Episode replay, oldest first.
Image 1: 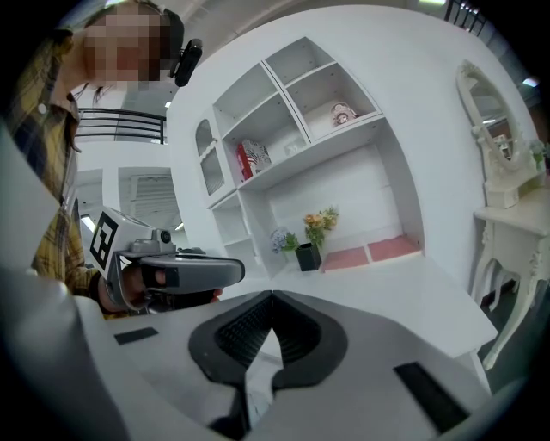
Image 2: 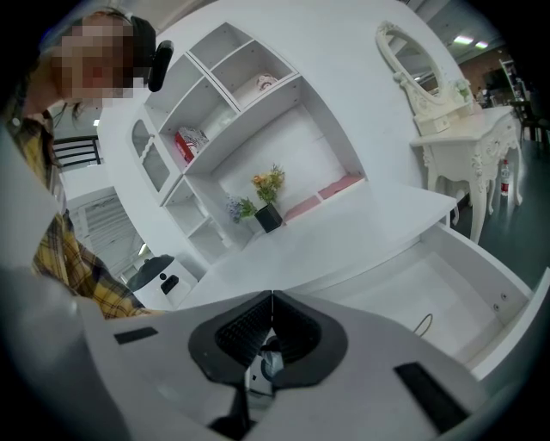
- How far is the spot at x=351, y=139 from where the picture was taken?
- 39.4 cm
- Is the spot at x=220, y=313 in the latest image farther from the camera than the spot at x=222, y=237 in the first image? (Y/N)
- N
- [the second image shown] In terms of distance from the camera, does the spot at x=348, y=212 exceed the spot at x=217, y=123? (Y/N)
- N
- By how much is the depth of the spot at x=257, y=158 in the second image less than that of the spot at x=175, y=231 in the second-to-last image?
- 355.4 cm
